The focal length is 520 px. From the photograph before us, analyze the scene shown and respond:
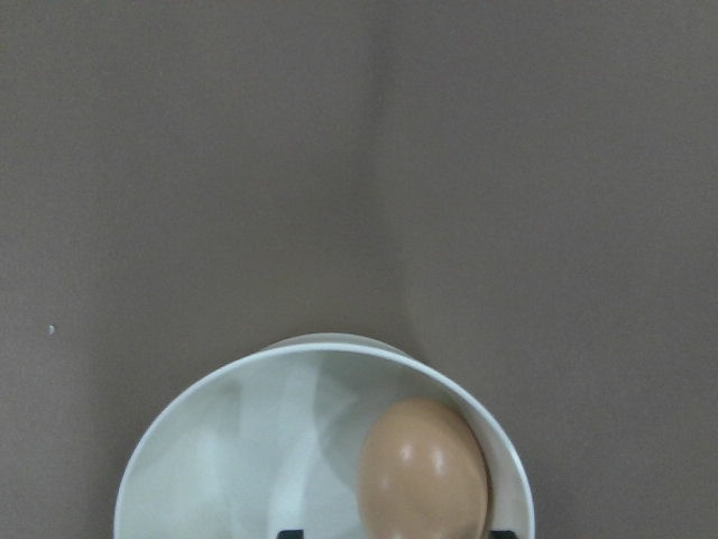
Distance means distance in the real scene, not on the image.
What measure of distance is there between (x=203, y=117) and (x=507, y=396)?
0.472 ft

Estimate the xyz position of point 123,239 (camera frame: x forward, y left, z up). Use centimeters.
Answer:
(17.7, 8.0, 1.1)

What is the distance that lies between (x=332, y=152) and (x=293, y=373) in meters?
0.078

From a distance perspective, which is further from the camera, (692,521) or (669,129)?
(692,521)

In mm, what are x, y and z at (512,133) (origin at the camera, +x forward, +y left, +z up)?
(173, -51, 46)

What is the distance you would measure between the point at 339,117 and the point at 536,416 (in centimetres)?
12.8

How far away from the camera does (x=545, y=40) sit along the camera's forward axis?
16.7cm

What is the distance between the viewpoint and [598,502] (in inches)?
7.91

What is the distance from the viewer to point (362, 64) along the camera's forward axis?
0.168 m

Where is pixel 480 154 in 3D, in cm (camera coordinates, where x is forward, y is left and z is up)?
(17.4, -4.0, 3.9)

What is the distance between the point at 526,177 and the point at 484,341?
0.193 feet

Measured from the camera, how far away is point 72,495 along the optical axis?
0.196 metres

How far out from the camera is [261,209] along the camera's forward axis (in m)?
0.176

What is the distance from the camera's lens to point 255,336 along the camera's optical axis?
18.5 centimetres

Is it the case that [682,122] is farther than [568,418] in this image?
No

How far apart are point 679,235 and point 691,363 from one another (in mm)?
48

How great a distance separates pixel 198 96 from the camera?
169 mm

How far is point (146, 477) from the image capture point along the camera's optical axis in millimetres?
160

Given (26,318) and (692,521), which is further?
(692,521)

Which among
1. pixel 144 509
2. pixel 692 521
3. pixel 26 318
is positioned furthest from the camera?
pixel 692 521

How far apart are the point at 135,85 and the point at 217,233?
5.3 centimetres

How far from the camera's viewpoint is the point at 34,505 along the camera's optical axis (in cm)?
19.7

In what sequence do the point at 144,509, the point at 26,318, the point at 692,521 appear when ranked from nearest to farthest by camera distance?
the point at 144,509
the point at 26,318
the point at 692,521
